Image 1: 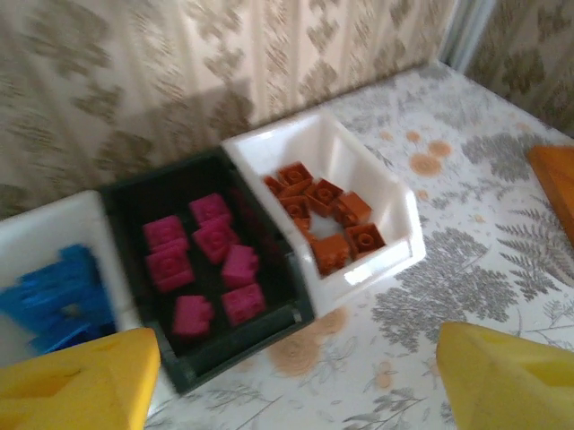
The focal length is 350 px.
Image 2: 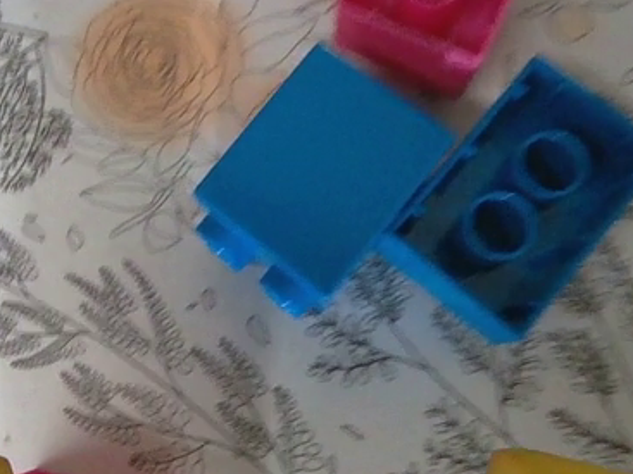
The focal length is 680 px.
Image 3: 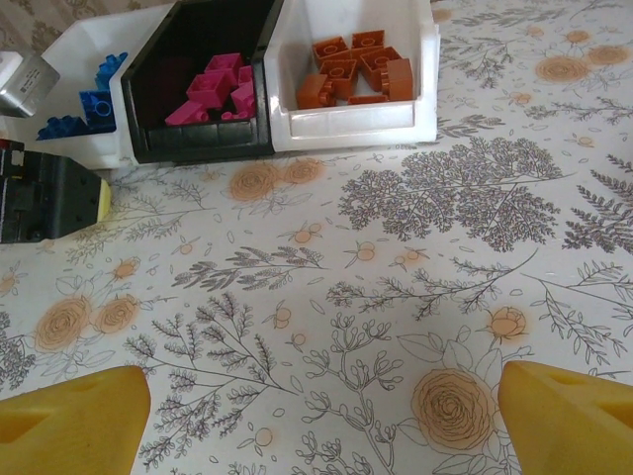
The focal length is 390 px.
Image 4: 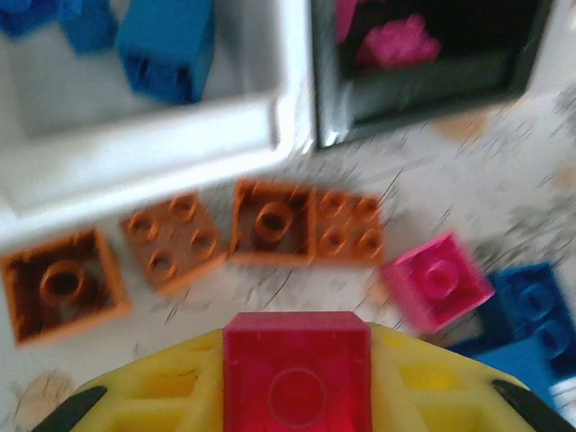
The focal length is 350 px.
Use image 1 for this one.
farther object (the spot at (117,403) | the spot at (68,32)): The spot at (68,32)
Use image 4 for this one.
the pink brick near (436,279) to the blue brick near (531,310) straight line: 5 centimetres
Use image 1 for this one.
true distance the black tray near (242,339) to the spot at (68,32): 30 centimetres
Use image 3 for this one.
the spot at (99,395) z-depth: 8 centimetres
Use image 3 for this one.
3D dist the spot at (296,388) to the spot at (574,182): 22 centimetres
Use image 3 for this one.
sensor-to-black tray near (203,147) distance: 29 centimetres
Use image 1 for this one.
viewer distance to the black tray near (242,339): 26 centimetres
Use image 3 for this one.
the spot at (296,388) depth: 21 centimetres
